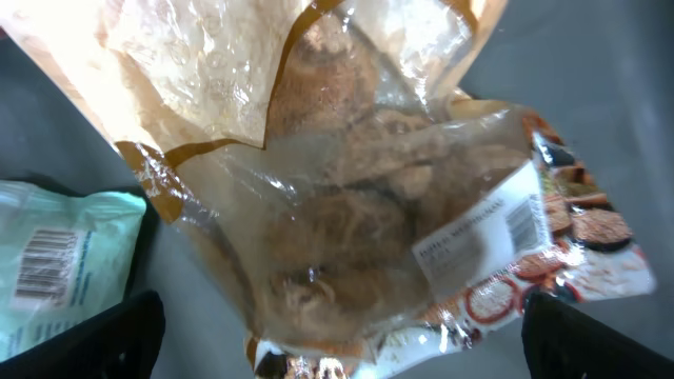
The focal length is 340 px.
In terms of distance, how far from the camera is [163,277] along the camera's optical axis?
150 mm

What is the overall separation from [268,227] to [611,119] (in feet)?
0.518

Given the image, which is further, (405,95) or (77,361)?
(405,95)

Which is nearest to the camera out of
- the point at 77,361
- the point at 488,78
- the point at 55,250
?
the point at 77,361

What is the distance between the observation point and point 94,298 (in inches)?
5.07

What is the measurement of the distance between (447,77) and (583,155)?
71mm

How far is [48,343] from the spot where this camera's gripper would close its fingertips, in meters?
0.063

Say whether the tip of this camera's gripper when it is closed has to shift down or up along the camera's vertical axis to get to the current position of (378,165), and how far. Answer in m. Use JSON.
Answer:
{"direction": "up", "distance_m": 0.044}

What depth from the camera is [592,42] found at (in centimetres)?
14.7

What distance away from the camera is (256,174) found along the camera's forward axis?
0.476ft

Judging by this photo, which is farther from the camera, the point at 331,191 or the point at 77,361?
the point at 331,191

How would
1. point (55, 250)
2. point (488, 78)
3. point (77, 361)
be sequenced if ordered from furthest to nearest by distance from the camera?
point (488, 78), point (55, 250), point (77, 361)

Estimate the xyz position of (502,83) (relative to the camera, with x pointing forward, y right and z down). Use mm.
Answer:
(148, 72, -46)

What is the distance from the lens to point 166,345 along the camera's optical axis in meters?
0.152

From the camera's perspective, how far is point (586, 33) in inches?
5.79

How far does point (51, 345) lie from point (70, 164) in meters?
0.106

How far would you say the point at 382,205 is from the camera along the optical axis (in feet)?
0.472

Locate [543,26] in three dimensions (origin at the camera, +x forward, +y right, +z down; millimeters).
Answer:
(148, 90, -72)

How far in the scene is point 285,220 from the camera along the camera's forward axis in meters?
0.147

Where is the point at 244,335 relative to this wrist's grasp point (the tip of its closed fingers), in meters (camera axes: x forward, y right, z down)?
(0.056, -0.041, 0.031)

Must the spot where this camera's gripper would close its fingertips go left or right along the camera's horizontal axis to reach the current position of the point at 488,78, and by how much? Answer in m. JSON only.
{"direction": "right", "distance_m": 0.066}

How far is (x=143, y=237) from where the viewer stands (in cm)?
14.7

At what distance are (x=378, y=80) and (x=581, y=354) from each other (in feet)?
0.375

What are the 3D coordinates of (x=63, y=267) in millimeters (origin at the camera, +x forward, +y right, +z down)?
(122, -99, 28)

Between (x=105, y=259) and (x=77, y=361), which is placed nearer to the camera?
(x=77, y=361)

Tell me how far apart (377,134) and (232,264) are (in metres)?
0.084
